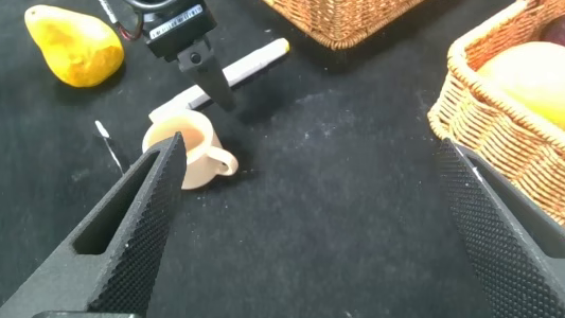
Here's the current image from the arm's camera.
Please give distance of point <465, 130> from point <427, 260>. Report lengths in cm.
10

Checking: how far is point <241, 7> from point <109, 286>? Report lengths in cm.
39

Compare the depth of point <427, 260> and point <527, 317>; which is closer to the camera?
point <527, 317>

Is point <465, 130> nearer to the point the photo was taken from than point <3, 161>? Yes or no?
Yes.

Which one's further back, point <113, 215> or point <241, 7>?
point <241, 7>

